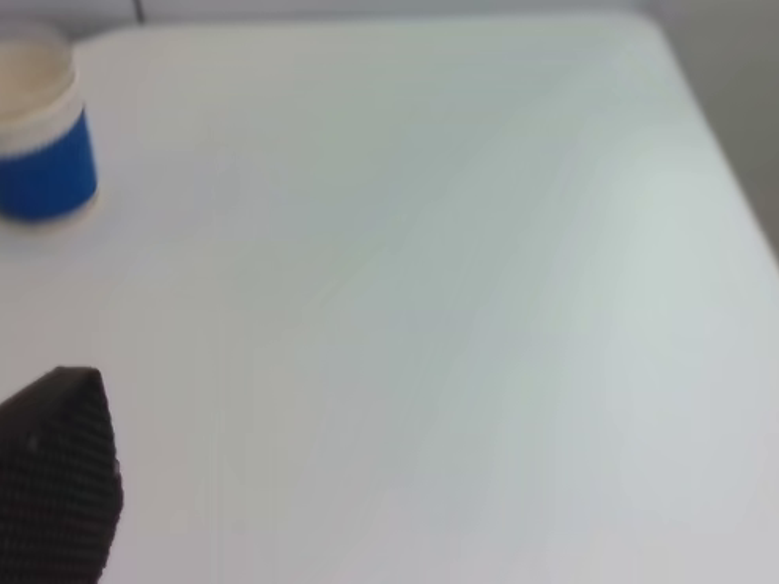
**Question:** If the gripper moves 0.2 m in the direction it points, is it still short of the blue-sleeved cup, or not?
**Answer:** yes

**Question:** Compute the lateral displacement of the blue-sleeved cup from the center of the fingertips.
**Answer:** 0.232 m left.

